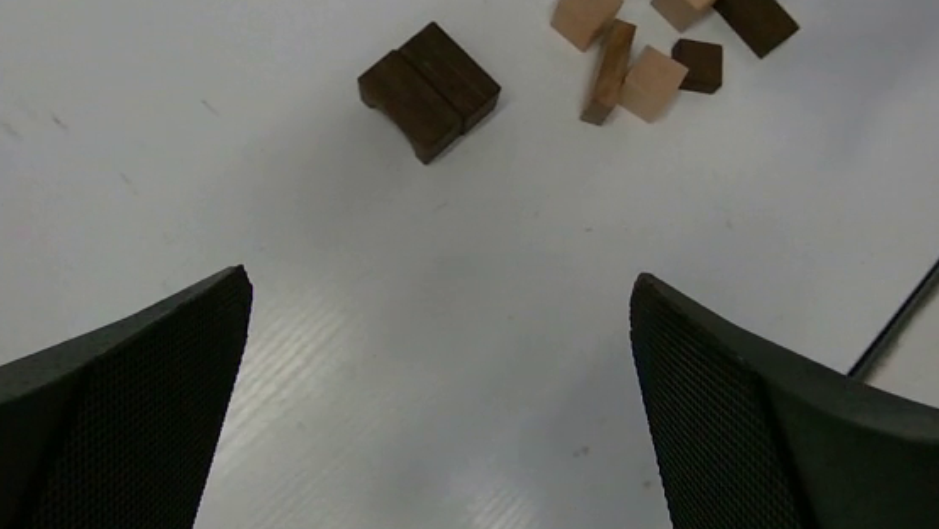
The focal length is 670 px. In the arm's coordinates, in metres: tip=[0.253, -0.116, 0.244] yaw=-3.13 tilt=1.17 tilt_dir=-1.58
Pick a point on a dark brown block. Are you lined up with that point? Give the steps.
Dark brown block: pixel (748, 7)
Where the gripper would land if lowered straight down: (432, 351)
Error right in the picture ≈ 0.204 m
Error up in the picture ≈ 0.224 m
Picture right, in the arm's axes = (cos(yaw), sin(yaw)) = (cos(-3.13), sin(-3.13)) = (-1.000, -0.012)
Picture up, in the arm's axes = (-sin(yaw), cos(yaw)) = (0.012, -1.000)
Move = error right × picture right + error up × picture up = 0.204 × (-1.000, -0.012) + 0.224 × (0.012, -1.000) = (-0.201, -0.226) m
New position = tip + move = (0.253, -0.116) + (-0.201, -0.226) = (0.052, -0.342) m
Length of the move = √((-0.201)² + (-0.226)²) = 0.302 m
Lined up (within 0.02 m)? 0.302 ≥ 0.02, so no
